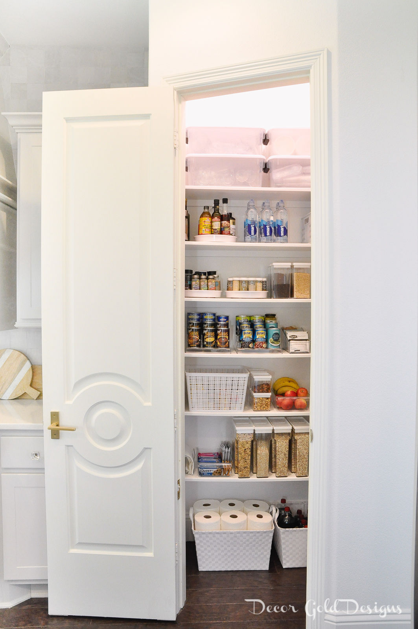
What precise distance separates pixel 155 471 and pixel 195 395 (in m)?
0.56

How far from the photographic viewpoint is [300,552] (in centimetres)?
231

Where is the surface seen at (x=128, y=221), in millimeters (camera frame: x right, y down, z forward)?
(-350, -406, 1777)

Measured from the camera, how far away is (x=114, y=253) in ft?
5.87

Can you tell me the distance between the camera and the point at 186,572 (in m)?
2.28

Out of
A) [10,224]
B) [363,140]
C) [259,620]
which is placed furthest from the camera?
[10,224]

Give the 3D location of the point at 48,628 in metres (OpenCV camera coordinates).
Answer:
(-0.73, 1.42, 1.85)

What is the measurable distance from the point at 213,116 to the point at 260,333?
1.40m

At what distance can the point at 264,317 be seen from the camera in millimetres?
2449

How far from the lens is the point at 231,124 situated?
2.58m

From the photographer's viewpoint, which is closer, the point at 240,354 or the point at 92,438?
the point at 92,438

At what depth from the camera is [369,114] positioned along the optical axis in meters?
1.59

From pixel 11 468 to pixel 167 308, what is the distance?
1141mm

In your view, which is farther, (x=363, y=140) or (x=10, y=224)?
(x=10, y=224)

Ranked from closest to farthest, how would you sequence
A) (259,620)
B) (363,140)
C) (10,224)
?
1. (363,140)
2. (259,620)
3. (10,224)

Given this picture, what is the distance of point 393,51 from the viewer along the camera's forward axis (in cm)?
157

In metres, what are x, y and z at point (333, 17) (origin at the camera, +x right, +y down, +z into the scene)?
(0.49, -1.16, 1.60)

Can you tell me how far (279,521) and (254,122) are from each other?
2424 millimetres

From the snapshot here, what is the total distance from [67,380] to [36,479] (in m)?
0.57

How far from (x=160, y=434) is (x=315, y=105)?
152 cm

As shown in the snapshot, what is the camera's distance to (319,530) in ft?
5.45

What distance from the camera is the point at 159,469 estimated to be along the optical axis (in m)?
1.83
